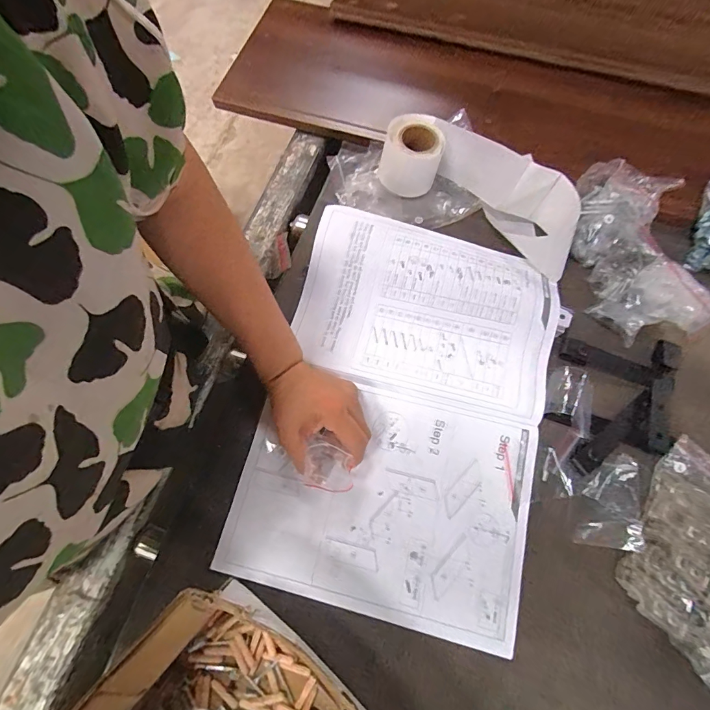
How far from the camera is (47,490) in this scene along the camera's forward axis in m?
0.180

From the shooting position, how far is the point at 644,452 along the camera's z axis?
1.300ft

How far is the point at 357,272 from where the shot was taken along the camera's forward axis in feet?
1.492

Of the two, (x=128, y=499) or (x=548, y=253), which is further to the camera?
(x=548, y=253)

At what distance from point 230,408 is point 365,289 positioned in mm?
203

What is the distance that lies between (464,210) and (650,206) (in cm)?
21.3

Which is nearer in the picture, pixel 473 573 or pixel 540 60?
pixel 473 573

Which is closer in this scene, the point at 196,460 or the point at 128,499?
the point at 128,499

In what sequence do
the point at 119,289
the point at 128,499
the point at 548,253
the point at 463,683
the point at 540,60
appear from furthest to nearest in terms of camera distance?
the point at 540,60
the point at 548,253
the point at 463,683
the point at 128,499
the point at 119,289

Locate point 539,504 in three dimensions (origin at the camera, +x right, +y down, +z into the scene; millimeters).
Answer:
(182, 148, 386)

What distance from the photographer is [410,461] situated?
15.74 inches

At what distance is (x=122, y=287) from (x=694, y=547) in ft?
1.609

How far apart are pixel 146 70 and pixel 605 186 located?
492 millimetres

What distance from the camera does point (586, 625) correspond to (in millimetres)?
357

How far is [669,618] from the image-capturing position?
0.329 metres

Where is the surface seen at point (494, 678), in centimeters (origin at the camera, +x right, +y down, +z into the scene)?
(12.2, 28.4, 34.3)

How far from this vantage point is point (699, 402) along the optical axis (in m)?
0.422

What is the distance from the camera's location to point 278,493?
39.0cm

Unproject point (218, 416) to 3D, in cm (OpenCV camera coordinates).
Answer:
(-14.9, 6.7, 42.5)

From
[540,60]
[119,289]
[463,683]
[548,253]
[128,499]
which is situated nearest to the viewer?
[119,289]

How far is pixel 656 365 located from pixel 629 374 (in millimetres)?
32

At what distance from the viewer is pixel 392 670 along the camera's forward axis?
0.346 metres

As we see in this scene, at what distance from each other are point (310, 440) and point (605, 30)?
78.1cm
